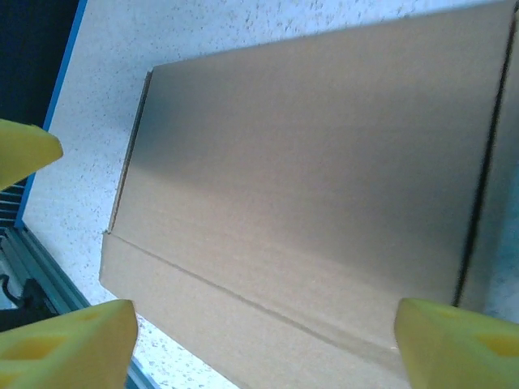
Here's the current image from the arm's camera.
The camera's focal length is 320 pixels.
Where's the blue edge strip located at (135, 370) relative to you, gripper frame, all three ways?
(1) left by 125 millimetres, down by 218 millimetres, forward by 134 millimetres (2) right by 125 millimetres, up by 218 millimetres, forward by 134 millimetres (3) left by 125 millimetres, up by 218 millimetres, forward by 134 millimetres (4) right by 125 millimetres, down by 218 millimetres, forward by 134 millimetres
1
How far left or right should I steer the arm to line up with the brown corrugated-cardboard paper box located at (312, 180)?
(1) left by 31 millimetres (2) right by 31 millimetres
2
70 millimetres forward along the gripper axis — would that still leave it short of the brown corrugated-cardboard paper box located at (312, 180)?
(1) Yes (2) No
1
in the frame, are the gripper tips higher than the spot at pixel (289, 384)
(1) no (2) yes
2
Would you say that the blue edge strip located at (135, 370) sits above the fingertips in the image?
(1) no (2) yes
1
